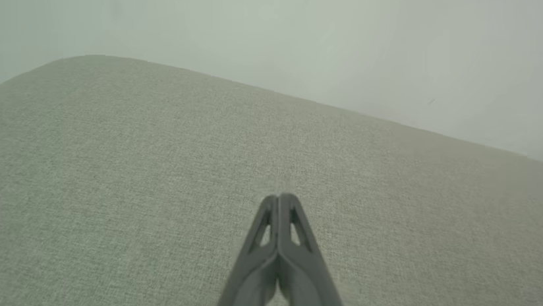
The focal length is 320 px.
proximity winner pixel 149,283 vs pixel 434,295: pixel 149,283
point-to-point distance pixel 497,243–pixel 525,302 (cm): 5.4
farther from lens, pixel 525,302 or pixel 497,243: pixel 497,243
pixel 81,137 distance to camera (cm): 27.0
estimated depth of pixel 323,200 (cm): 25.6
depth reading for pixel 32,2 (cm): 58.5
